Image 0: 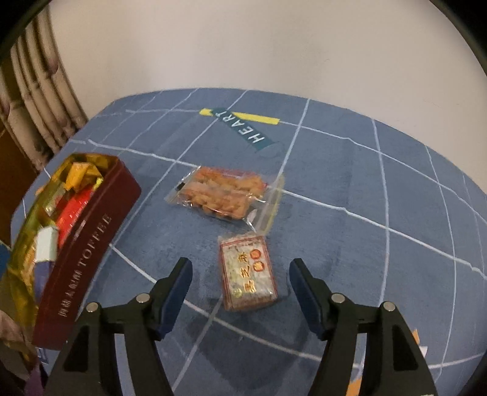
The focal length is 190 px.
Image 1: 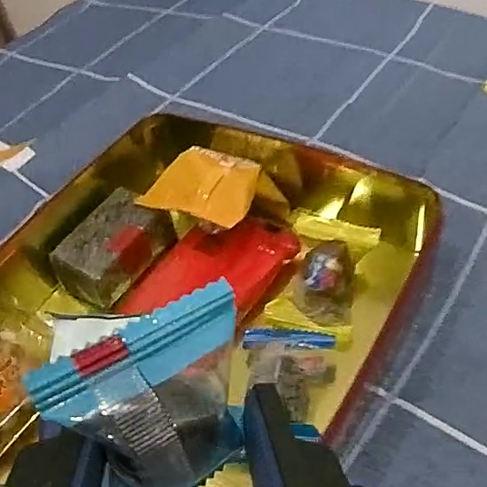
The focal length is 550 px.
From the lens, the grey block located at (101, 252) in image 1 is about 274 millimetres away.
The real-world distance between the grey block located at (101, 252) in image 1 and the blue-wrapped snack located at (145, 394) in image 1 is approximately 185 millimetres.
